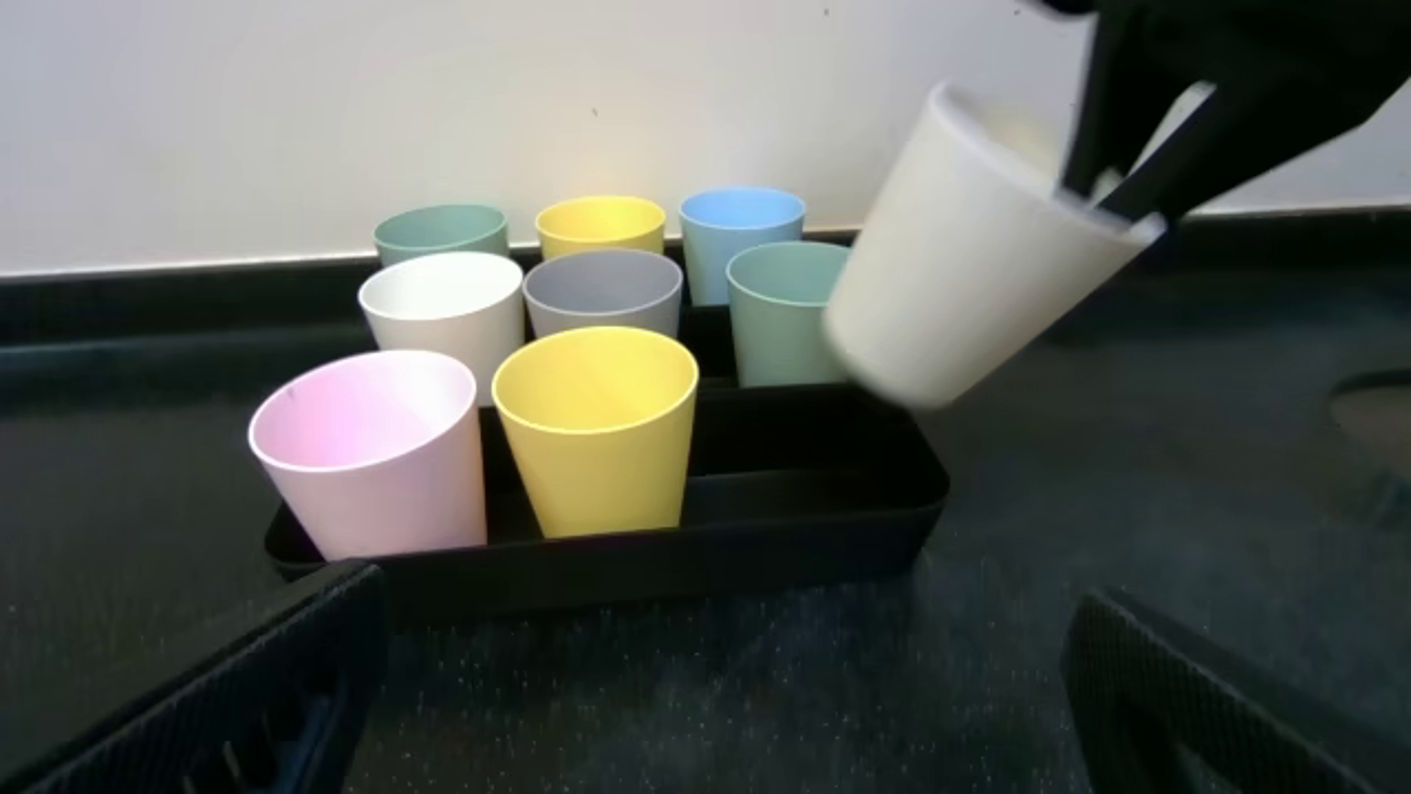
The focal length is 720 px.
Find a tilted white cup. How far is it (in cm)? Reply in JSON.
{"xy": [971, 252], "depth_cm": 20.0}
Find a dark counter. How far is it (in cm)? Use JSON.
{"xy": [1147, 486], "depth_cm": 34.0}
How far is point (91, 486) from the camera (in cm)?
35.4
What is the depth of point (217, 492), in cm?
34.9
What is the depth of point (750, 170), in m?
0.465
